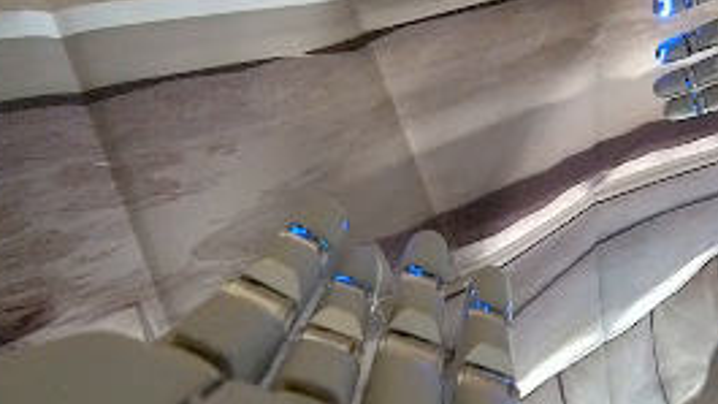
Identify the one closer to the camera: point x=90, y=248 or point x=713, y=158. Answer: Point x=90, y=248
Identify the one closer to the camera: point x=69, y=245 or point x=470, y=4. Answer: Point x=69, y=245
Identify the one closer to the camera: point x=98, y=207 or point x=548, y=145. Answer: Point x=98, y=207
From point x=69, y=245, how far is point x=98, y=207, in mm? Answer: 34 mm
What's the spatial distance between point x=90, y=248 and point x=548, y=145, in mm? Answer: 403 mm
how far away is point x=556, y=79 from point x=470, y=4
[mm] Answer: 110 mm
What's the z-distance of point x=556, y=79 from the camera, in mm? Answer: 602 mm
